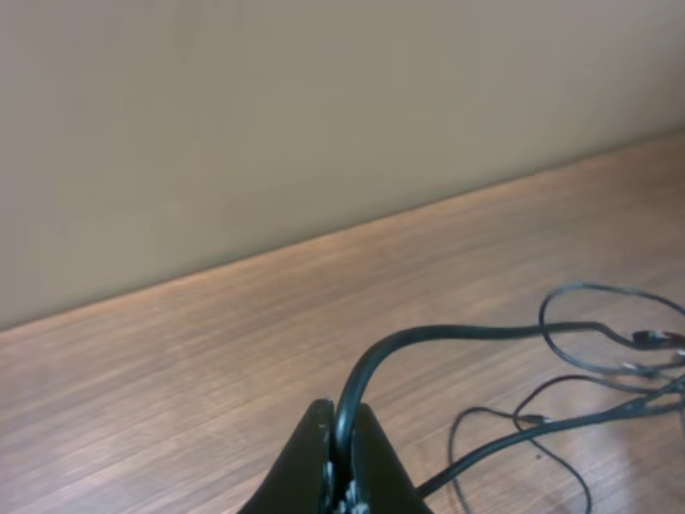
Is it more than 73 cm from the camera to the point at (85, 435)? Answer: No.
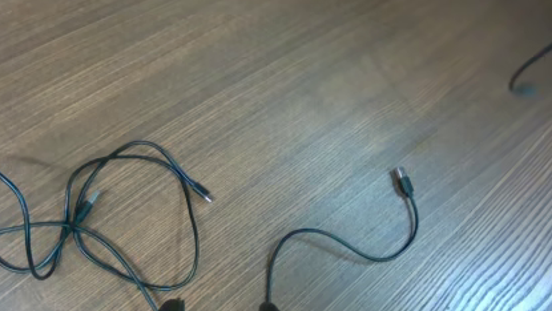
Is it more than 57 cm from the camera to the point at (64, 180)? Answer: No.
